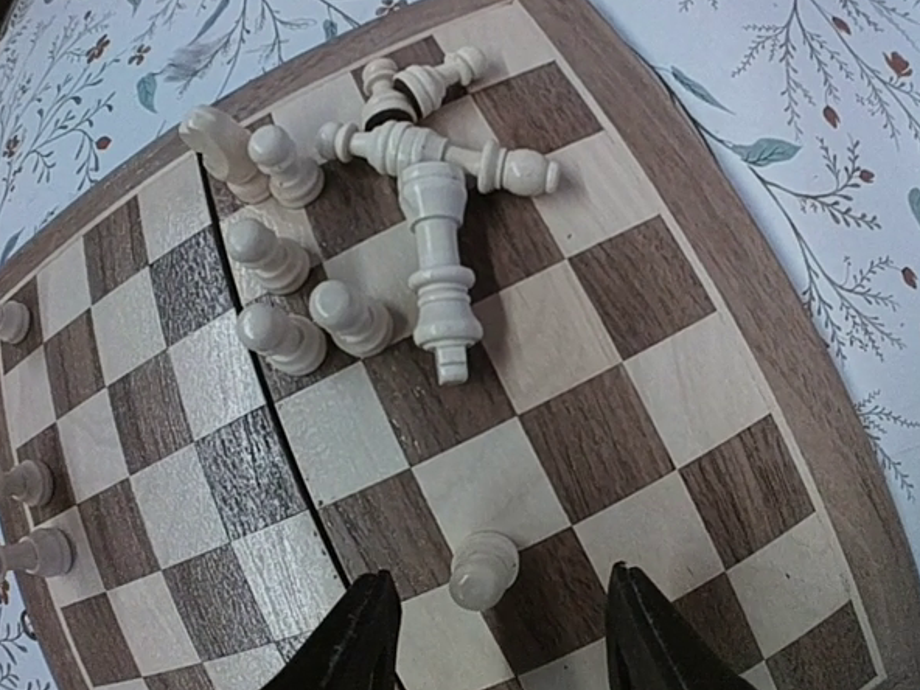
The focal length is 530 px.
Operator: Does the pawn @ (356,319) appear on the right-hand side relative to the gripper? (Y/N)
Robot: N
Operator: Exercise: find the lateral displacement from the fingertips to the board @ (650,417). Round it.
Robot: Close to 4 cm to the right.
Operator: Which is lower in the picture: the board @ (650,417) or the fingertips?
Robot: The fingertips are lower in the picture.
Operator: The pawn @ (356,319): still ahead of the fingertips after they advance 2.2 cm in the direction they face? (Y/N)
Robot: Y
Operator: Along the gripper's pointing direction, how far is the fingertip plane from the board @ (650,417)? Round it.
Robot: That'd be 4 cm.
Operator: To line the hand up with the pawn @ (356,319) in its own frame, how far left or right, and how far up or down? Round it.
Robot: It's 3 cm to the left and 4 cm up.
